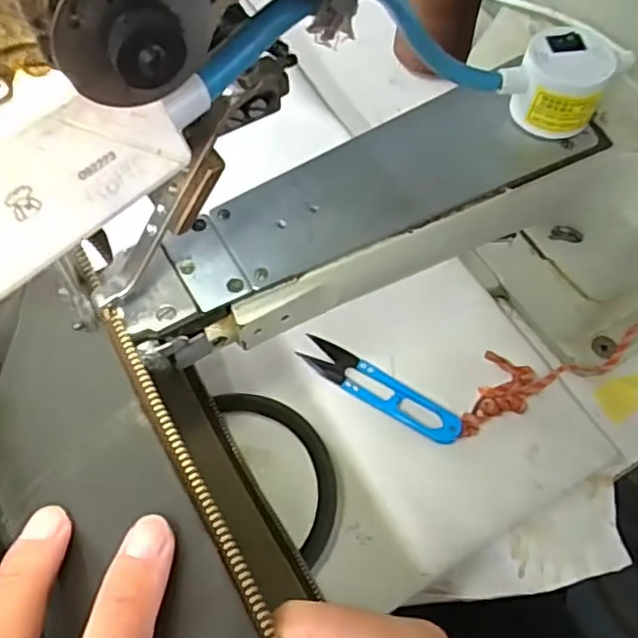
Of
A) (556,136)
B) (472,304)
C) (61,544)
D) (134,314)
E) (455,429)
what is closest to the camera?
(61,544)

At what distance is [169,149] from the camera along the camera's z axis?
13.8 centimetres

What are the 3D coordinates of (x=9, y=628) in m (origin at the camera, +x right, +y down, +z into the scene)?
(-0.085, 0.085, 0.178)

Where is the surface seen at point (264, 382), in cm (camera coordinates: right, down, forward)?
(-3.2, 3.7, 37.8)

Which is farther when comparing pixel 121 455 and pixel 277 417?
pixel 277 417

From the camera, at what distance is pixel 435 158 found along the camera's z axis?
0.28 metres

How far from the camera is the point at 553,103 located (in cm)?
26.9

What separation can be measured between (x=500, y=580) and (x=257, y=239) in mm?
231

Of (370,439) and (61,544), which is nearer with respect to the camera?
(61,544)

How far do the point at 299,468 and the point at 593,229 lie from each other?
19.5 cm

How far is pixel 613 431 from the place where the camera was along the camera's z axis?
0.38 meters

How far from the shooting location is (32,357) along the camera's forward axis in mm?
239

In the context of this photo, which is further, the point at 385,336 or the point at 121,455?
the point at 385,336

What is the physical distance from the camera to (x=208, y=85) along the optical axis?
14.4cm

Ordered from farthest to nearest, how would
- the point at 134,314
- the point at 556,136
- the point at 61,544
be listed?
the point at 556,136, the point at 134,314, the point at 61,544

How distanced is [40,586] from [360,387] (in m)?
0.21

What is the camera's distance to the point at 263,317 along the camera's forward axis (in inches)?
10.32

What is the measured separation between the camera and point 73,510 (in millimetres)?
211

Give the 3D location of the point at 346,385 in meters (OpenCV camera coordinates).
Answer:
(0.016, 0.038, 0.372)

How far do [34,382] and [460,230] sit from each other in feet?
0.59

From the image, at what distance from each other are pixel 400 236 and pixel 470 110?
0.252 ft

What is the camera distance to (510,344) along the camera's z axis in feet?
1.26

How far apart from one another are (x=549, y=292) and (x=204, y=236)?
0.774ft
